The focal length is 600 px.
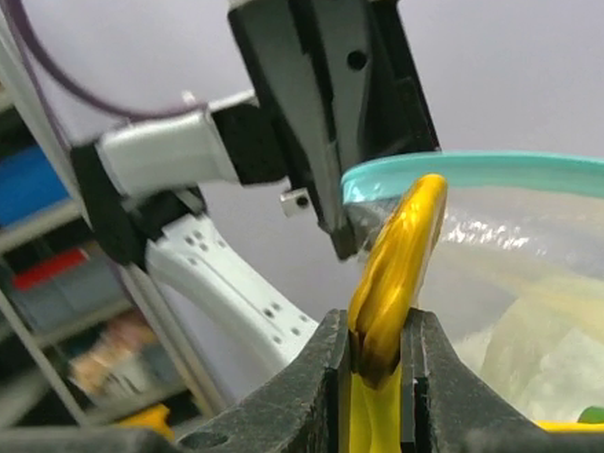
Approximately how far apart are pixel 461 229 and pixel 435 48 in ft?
1.96

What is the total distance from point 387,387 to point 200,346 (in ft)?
2.47

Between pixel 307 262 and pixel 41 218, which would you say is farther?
pixel 41 218

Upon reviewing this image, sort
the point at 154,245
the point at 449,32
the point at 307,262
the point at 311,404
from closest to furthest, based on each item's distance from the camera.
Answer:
the point at 311,404
the point at 154,245
the point at 449,32
the point at 307,262

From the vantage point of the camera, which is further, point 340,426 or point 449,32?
point 449,32

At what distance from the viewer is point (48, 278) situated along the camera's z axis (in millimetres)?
2343

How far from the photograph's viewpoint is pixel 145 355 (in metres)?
2.36

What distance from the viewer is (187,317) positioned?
841 millimetres

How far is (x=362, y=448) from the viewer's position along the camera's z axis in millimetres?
124

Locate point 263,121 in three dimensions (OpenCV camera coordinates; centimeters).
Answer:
(-2.2, -6.5, 38.4)

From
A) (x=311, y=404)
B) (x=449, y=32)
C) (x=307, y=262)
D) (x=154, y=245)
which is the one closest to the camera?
(x=311, y=404)

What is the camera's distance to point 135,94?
2.595ft

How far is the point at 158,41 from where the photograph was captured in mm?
770

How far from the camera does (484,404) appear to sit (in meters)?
0.08

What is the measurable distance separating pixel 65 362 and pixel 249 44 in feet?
8.23

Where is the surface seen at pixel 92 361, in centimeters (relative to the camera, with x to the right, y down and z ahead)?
(-77.7, 51.4, 241.1)

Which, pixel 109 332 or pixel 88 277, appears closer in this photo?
pixel 88 277

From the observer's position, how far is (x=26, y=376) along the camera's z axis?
2707 millimetres

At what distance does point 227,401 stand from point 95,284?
157.9 cm

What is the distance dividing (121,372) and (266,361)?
199.3 centimetres

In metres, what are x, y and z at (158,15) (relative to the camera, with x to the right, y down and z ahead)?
(-0.166, -0.251, 0.762)

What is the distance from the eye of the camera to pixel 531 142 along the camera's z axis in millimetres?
728

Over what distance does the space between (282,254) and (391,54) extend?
565 mm
